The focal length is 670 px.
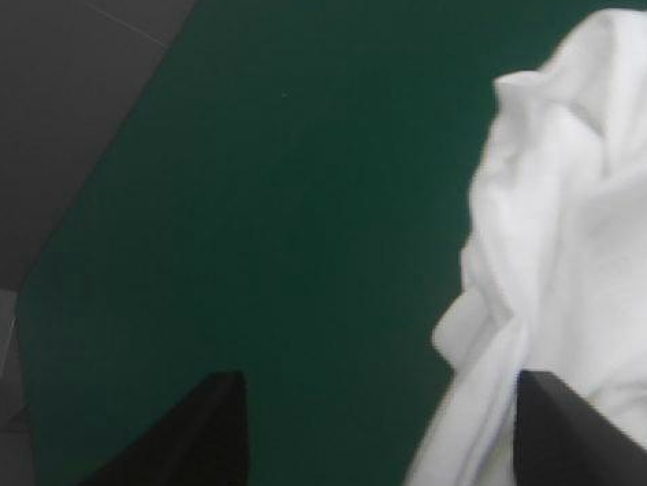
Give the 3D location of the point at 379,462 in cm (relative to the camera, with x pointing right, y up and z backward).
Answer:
(2.3, -8.8, -27.2)

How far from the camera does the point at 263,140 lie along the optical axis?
400 mm

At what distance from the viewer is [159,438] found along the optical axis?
0.312 ft

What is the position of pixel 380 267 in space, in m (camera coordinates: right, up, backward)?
(0.026, -0.011, -0.301)

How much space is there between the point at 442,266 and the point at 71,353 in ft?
1.111

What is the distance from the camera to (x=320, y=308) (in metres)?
0.323

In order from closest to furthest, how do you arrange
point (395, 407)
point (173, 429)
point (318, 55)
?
point (173, 429)
point (395, 407)
point (318, 55)

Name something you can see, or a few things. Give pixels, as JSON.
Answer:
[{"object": "T-shirt", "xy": [643, 218]}]

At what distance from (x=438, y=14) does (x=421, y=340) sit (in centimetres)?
15.4

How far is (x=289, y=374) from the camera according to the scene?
1.075ft

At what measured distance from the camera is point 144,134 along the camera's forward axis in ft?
1.712

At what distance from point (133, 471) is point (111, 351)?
0.400m

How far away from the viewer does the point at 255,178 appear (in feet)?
1.295

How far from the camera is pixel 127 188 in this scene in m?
0.518

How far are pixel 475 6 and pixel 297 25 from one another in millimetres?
138

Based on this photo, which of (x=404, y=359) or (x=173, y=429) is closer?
(x=173, y=429)

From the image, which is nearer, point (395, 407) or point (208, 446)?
point (208, 446)

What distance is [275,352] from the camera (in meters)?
0.340
